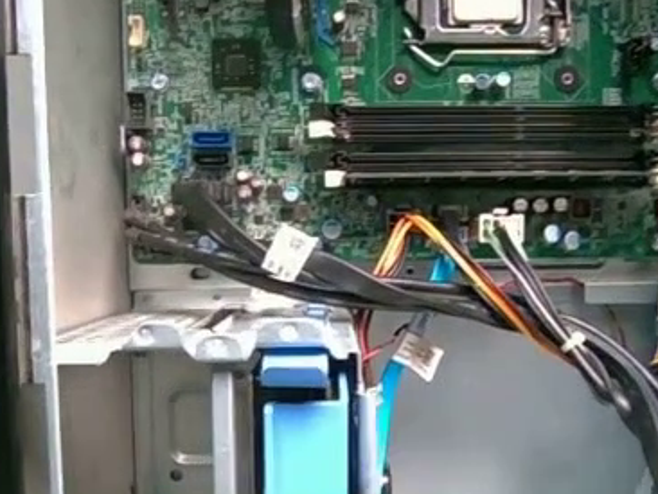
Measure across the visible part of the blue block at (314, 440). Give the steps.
Real span ≈ 2.1 cm
Edge pixels: (265, 440), (347, 440)
Apparent span = 347 - 265 = 82 px
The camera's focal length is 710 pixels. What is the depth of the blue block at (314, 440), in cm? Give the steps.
Distance from the camera = focal length * real span / apparent span = 710 * 2.1 / 82 = 18.2 cm
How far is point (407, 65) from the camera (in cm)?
31.2
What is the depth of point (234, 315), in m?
0.275
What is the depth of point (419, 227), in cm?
28.4
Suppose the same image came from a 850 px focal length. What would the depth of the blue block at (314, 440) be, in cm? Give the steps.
Distance from the camera = focal length * real span / apparent span = 850 * 2.1 / 82 = 21.8 cm
